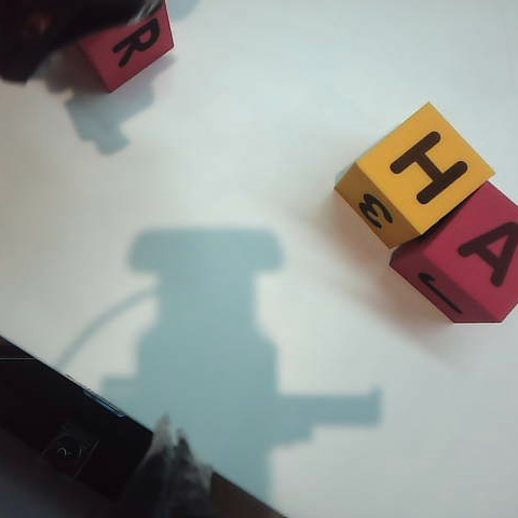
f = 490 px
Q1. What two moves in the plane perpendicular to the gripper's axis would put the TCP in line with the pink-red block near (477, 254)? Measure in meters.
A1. 0.133m right, 0.044m down.

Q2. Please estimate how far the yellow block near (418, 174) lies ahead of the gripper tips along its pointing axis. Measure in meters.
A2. 0.174m.

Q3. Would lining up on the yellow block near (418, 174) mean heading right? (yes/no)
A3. Yes.

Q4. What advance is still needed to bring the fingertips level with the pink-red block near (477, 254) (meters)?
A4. 0.148m.

